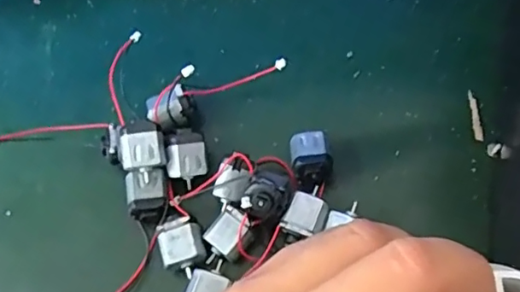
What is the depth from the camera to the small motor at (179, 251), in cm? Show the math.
Opposite edges: (187, 218), (187, 277)
Real size across the view ≈ 2.7 cm
Size in the image = 277 - 218 = 59 px
Focal length ≈ 560 px
Distance from the camera = focal length · real size / size in the image = 560 · 2.7 / 59 = 25.6 cm
